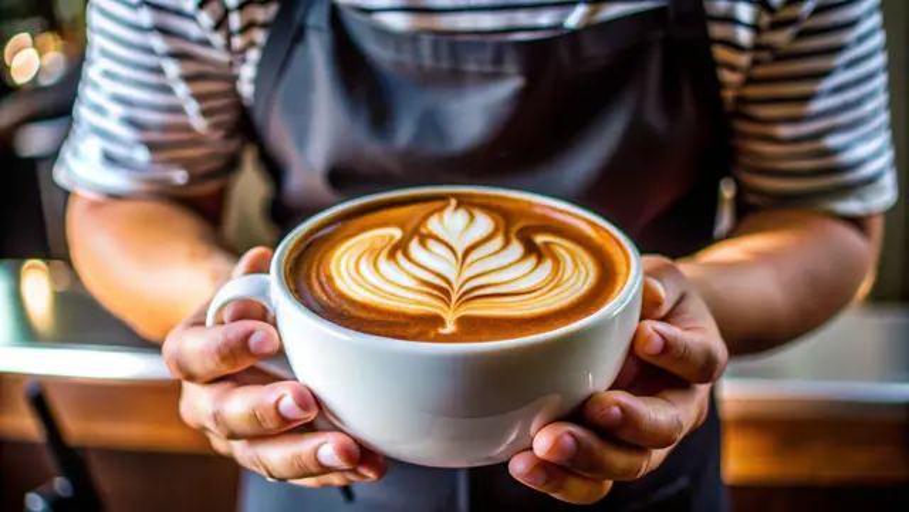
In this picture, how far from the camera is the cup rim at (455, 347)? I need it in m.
That's 0.421 m.

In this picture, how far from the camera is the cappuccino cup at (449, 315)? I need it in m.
That's 0.458 m.

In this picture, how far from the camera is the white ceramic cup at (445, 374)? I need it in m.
That's 0.424 m.

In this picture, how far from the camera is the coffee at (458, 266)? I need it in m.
That's 0.492 m.

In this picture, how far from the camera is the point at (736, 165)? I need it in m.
That's 0.659 m.

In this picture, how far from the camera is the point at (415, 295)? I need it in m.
That's 0.472 m.

